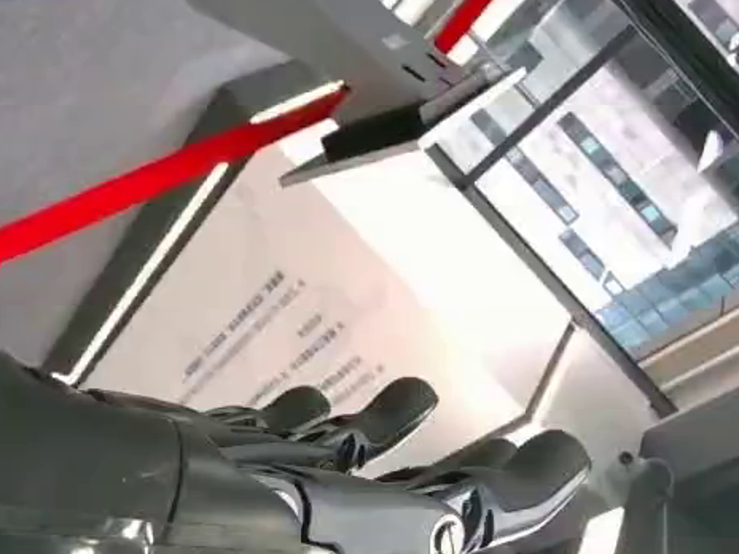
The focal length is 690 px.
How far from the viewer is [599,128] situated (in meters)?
4.098

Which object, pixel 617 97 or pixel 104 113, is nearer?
pixel 104 113

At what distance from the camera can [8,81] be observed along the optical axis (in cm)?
206.8

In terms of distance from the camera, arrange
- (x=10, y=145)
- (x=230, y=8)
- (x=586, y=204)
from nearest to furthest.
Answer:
(x=230, y=8)
(x=10, y=145)
(x=586, y=204)

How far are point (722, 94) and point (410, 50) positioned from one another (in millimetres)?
2356

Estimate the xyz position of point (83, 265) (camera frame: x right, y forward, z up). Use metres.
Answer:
(-1.604, 3.940, 0.069)

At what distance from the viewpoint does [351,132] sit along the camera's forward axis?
1269 millimetres

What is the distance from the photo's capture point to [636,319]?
4.523 metres

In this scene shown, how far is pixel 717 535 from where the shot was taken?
3.232 metres

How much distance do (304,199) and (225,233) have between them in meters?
0.578

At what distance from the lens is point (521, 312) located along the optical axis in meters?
3.774

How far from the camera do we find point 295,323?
148.94 inches

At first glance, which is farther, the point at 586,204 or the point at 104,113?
the point at 586,204

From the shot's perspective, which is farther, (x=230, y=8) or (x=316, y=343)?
(x=316, y=343)

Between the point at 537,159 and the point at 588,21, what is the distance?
88.5cm

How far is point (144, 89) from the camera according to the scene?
2738 mm

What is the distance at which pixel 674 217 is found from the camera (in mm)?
4141

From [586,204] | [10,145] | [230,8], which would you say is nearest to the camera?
[230,8]

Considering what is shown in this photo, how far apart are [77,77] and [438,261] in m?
1.939

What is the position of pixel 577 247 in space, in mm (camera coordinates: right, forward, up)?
(1377, 4498, 196)

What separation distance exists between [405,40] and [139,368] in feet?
12.461

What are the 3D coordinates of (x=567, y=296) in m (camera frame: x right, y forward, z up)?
(1.182, 4.056, -0.117)

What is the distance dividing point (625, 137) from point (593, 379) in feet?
4.794
